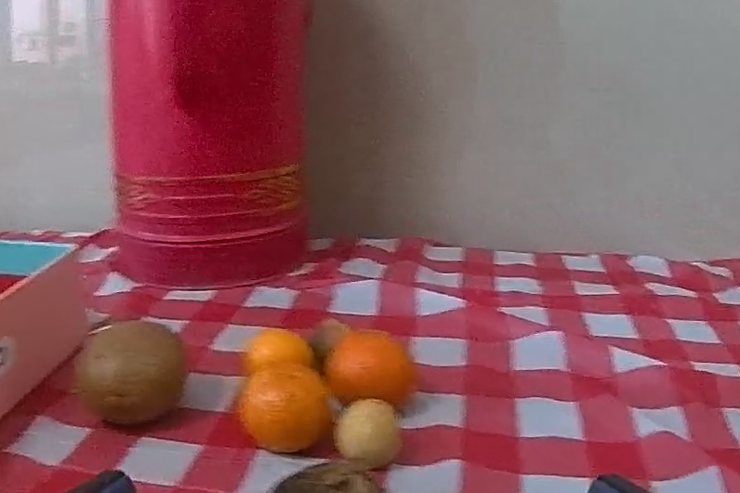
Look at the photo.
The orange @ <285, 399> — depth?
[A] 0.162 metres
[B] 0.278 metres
B

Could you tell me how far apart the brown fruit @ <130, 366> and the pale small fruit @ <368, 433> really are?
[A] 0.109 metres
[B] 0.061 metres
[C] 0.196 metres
A

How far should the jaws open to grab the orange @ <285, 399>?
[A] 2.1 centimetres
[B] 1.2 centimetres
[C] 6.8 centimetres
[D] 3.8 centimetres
D

